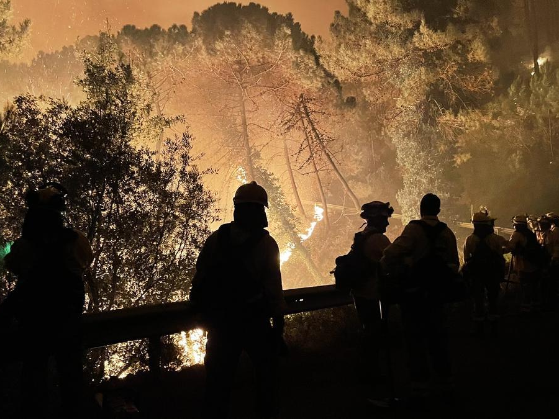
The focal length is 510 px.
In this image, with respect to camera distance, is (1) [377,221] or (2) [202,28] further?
(2) [202,28]

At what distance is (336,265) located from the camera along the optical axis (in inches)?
228

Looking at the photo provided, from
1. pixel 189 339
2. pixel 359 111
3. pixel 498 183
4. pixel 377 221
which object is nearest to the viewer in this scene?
pixel 377 221

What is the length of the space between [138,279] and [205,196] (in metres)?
2.91

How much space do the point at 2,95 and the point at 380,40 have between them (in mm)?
42481

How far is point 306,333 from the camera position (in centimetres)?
868

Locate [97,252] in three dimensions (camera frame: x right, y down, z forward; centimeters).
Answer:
(-407, 98, 1167)

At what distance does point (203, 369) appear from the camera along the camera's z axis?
635cm

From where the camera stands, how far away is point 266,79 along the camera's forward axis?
33119mm

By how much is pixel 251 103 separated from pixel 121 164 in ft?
81.7

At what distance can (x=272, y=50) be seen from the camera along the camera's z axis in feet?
105

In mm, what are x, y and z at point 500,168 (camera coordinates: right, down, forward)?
(16940, -3147, 37709)

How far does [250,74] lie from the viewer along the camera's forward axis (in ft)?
108

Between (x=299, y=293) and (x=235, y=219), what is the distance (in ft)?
10.8

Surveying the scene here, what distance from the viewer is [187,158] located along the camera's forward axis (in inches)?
522

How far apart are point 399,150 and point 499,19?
752 inches

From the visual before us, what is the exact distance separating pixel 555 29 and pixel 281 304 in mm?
49565

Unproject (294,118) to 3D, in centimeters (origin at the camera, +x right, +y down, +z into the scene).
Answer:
(94, -574, 3205)

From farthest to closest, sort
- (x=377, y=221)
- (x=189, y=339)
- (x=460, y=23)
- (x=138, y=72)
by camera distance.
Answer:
(x=460, y=23) > (x=138, y=72) > (x=189, y=339) > (x=377, y=221)

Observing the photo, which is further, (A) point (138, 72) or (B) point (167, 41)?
(B) point (167, 41)

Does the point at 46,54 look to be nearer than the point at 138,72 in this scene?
No

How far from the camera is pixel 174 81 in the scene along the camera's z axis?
33.6m

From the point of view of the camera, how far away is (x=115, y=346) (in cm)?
1118
